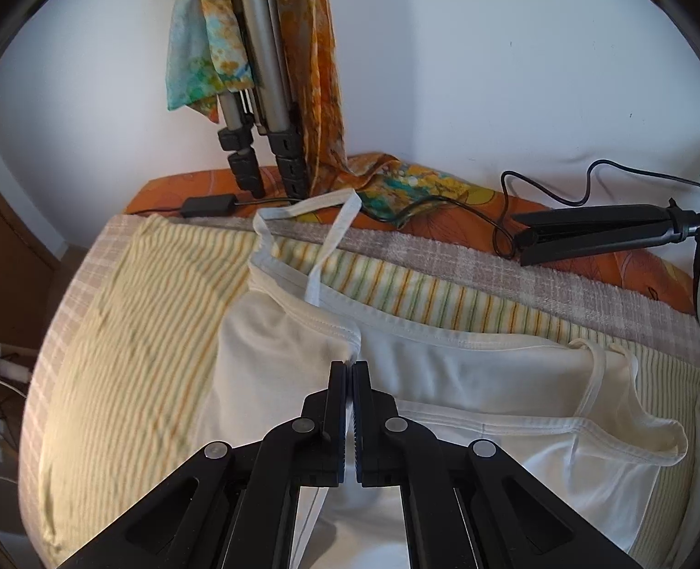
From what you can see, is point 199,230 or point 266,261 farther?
point 199,230

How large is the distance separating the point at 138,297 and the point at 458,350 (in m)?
0.246

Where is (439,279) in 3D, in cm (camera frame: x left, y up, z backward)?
(-5.5, 0.3, -16.8)

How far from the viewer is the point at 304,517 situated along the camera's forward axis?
99 millimetres

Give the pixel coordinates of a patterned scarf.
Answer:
(203, 69)

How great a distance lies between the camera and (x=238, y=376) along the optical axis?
0.137 m

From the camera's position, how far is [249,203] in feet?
0.771

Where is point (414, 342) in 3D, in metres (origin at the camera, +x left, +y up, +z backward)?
(-0.036, -0.032, -0.149)

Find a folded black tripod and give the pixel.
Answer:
[597,232]

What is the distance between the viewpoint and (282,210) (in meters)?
0.220

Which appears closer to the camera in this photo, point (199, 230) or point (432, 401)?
point (432, 401)

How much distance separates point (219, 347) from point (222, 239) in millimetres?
96

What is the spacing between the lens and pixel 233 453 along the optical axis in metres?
0.064

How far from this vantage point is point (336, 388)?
3.85 inches

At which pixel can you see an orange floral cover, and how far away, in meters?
[544, 273], 0.167 meters

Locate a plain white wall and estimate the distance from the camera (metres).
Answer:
[492, 83], 0.143 metres

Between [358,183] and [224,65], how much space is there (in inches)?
5.58

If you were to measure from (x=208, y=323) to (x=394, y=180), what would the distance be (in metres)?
0.181

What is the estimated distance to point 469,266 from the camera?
0.175 m

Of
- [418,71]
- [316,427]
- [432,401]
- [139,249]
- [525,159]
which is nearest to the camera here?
[316,427]

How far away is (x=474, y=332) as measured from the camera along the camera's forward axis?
14.9cm

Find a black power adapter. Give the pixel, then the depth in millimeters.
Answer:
[208,206], 236 millimeters
